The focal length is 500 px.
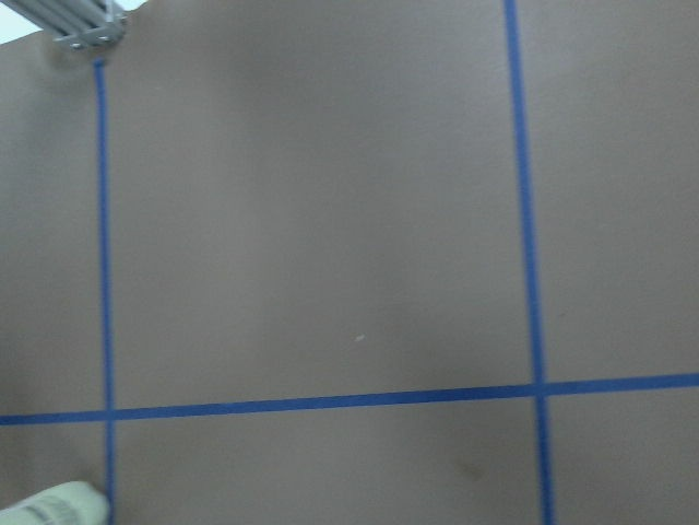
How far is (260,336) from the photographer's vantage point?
1.522 ft

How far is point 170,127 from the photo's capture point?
1.633 feet

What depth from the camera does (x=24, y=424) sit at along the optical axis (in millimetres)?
511

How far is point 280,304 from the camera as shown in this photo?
46.2 centimetres

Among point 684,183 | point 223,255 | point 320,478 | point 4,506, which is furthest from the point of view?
point 4,506

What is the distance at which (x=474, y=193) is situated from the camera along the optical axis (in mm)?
430

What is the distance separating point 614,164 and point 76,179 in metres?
0.507

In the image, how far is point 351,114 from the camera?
0.458m

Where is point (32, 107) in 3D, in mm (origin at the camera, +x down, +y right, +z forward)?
(-163, -339, 536)

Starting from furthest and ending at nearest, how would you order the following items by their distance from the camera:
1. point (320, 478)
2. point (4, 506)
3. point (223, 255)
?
point (4, 506) > point (223, 255) > point (320, 478)

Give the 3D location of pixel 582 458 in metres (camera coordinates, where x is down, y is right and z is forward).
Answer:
(0.157, 0.185, 0.398)

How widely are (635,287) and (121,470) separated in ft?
1.601

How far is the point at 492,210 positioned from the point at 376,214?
0.099m

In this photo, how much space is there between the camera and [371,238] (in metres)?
0.447

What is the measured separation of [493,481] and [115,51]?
542 mm

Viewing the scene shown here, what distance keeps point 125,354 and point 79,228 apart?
13.9 centimetres

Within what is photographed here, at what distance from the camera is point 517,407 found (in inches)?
16.21

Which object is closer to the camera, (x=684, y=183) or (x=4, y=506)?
(x=684, y=183)

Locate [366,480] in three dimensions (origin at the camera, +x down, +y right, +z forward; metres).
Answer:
(0.190, 0.014, 0.434)

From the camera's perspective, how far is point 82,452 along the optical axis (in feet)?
1.621

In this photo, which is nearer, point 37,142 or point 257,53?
point 257,53

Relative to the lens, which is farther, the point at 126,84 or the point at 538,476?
the point at 126,84

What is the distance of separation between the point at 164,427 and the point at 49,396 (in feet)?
0.434
